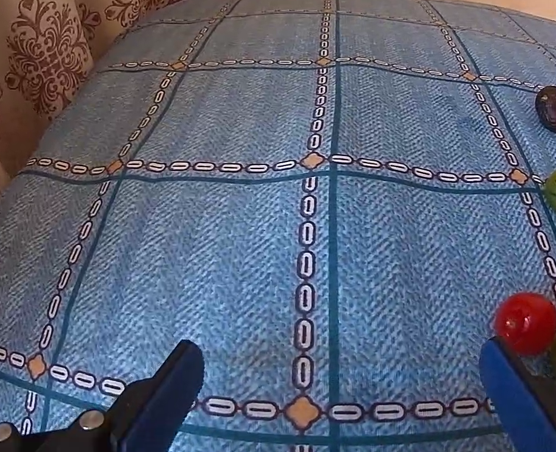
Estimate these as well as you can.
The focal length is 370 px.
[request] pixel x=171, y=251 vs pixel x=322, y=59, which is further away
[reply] Pixel x=322, y=59
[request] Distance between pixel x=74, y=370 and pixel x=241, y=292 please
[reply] 0.088 metres
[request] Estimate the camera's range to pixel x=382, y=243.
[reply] 0.167 metres
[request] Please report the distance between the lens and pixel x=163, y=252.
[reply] 0.175 metres
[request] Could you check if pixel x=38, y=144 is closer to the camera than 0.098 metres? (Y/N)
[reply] N
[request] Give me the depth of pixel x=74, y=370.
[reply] 0.139 metres
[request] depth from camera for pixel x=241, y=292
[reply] 0.159 metres
